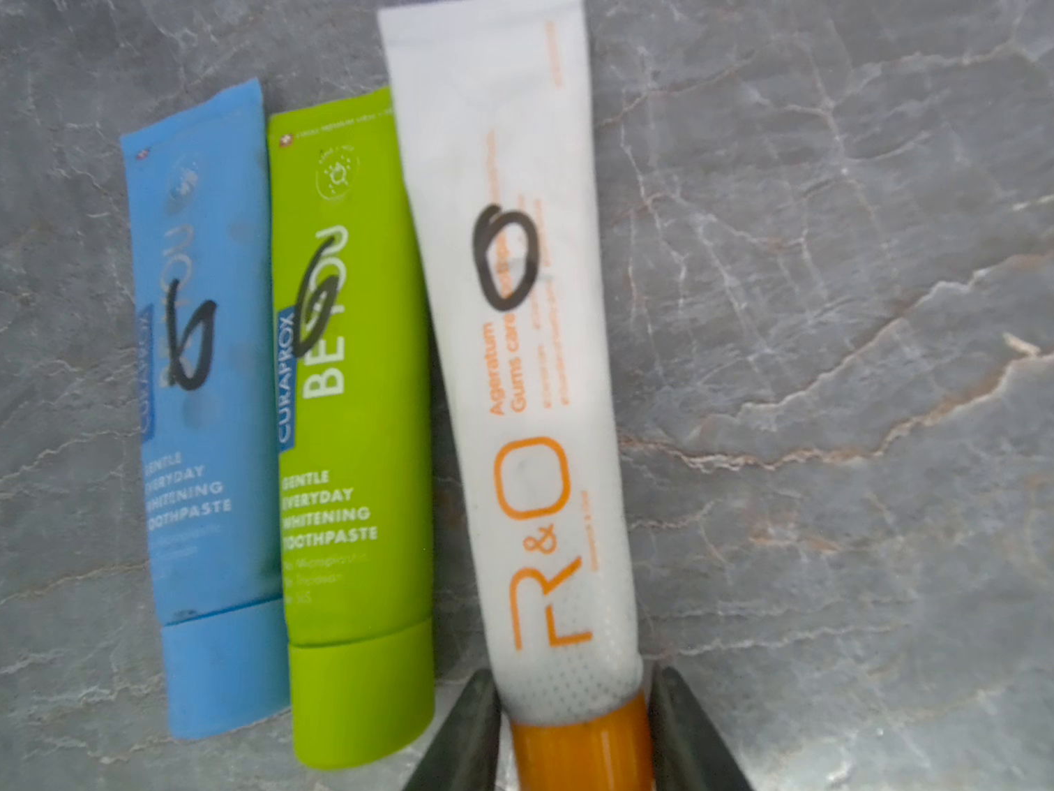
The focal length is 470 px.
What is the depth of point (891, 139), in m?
0.11
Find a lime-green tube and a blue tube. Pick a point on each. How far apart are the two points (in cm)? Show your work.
Lime-green tube: pixel (351, 434), depth ≈ 10.0 cm
Blue tube: pixel (204, 434), depth ≈ 10.6 cm
Difference in the image plane ≈ 3.6 cm
Depth difference = 10.6 − 10.0 = 0.6 cm
Straight-line distance = √(difference in the image plane² + depth difference²) = √(3.6² + 0.6²) = 3.6 cm
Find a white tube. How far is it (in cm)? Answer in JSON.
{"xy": [531, 362], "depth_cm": 8.8}
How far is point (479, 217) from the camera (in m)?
0.09
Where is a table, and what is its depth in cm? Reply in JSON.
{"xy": [921, 291], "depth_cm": 10.7}
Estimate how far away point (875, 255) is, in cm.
10.9
